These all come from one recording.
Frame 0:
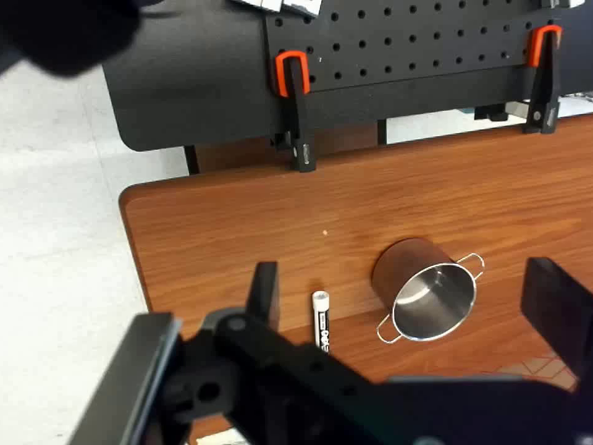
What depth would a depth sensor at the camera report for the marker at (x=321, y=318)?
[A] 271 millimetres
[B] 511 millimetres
B

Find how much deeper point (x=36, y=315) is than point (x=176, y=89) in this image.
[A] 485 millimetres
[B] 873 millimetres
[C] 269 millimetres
B

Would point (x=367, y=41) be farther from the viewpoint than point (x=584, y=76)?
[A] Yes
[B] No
B

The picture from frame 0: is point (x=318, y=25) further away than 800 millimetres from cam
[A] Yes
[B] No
B

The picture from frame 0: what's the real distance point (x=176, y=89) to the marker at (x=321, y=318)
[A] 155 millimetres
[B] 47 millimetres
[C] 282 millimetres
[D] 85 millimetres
C

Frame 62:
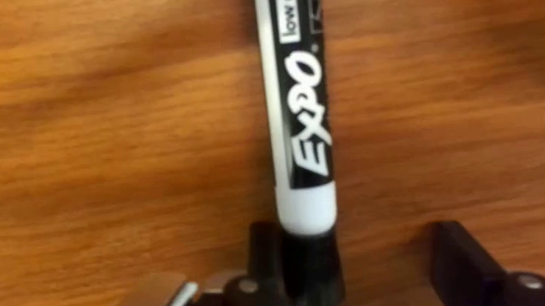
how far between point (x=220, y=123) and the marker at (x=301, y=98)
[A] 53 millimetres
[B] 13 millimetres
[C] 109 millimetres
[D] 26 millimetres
D

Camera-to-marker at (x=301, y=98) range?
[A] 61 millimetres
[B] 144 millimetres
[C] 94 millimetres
B

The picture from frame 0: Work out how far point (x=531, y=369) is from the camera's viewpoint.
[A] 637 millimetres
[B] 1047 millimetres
A

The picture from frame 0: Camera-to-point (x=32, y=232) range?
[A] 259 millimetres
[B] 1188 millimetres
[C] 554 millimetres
B

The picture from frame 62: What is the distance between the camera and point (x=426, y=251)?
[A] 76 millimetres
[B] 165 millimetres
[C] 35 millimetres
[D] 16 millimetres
B

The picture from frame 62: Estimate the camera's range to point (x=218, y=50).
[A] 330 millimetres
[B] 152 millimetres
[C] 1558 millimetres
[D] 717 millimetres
B

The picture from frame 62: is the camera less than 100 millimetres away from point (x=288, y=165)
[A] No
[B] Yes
A

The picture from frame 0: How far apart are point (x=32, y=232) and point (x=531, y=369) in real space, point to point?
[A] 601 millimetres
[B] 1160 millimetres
B

